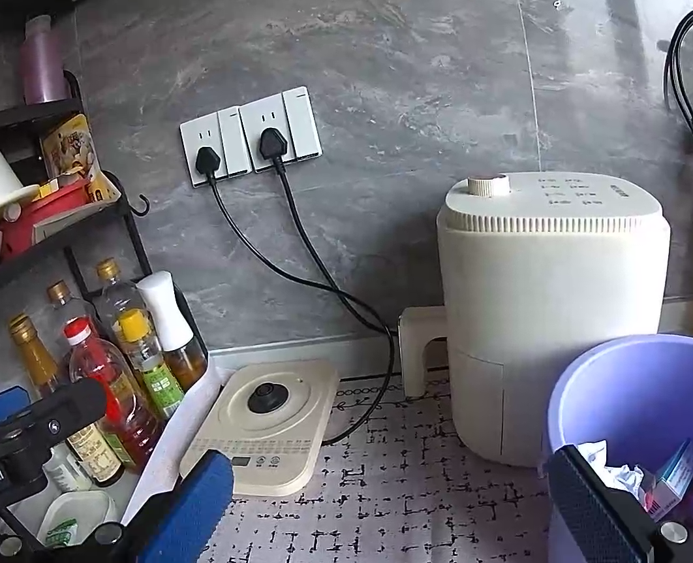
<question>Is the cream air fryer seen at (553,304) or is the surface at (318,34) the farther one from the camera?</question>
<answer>the surface at (318,34)</answer>
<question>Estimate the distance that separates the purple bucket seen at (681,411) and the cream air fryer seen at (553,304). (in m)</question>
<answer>about 0.150 m</answer>
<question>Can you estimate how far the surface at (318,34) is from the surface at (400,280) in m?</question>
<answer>about 0.332 m</answer>
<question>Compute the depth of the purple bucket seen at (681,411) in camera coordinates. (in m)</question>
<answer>about 0.226 m</answer>
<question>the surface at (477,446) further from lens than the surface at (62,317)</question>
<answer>no</answer>
